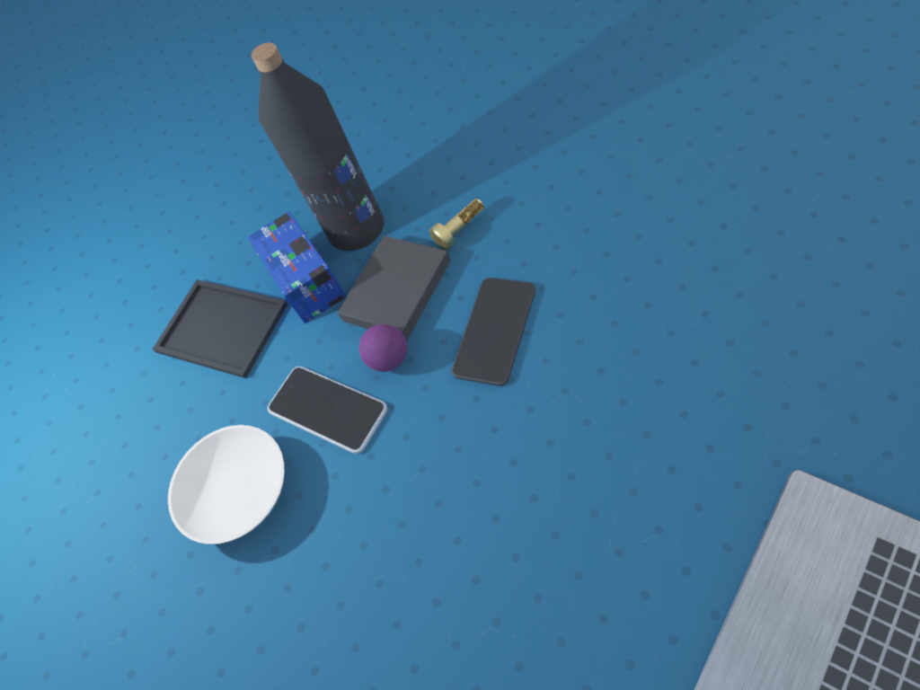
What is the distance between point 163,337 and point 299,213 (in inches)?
10.76

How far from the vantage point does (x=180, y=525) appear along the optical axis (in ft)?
2.843

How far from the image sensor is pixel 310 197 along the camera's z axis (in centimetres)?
98.6

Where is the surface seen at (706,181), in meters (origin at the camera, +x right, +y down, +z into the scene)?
(0.333, -0.221, 1.000)

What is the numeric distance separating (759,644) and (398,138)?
863mm

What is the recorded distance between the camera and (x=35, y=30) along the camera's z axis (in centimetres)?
160.4

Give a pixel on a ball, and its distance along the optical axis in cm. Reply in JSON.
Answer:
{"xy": [383, 348], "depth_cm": 90.9}

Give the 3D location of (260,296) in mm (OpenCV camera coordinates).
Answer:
(-285, -70, 1056)

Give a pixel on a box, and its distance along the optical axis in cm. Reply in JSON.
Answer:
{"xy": [296, 267], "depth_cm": 98.8}

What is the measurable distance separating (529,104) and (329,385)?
0.544m

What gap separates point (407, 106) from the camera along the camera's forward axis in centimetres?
121.2

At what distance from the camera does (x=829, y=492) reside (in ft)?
2.460

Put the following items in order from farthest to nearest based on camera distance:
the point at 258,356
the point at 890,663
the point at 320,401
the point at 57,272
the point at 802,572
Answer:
the point at 57,272 > the point at 258,356 > the point at 320,401 > the point at 802,572 > the point at 890,663

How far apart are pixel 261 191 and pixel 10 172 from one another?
0.543 meters

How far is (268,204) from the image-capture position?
116.5cm

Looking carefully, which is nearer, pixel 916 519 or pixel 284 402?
pixel 916 519

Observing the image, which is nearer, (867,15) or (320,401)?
(320,401)

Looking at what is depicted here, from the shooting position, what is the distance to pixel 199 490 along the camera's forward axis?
914mm

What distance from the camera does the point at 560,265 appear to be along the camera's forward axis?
98.2cm
